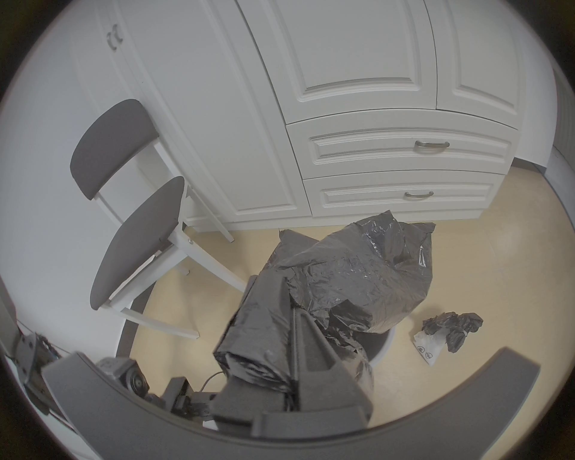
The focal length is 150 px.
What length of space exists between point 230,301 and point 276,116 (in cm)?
67.2

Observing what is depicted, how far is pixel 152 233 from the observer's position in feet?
0.817

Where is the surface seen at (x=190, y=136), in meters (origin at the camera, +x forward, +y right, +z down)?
(0.415, -0.321, -0.312)

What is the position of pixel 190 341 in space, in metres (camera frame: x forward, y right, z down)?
(0.514, -0.424, 0.484)

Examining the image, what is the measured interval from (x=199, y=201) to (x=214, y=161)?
0.196m

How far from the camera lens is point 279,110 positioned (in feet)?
1.088

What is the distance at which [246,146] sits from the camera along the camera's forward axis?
1.417ft

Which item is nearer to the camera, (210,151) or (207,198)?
(210,151)

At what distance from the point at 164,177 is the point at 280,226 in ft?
1.987

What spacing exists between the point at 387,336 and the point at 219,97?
64.6cm

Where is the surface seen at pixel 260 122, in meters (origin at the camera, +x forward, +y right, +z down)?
(0.364, -0.073, -0.293)

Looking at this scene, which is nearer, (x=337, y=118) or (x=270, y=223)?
(x=337, y=118)

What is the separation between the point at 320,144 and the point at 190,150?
442 millimetres

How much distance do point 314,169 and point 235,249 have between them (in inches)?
21.67

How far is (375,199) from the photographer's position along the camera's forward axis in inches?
19.65

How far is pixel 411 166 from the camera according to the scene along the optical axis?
1.197ft

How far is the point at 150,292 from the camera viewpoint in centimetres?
76.8

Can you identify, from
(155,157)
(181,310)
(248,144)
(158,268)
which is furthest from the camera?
(181,310)

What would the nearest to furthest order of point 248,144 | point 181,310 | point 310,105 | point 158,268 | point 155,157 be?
point 158,268 → point 310,105 → point 248,144 → point 155,157 → point 181,310

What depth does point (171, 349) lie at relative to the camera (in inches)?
19.82

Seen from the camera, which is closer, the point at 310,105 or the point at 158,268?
the point at 158,268

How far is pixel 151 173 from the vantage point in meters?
0.564

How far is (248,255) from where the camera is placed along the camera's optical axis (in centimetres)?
72.0
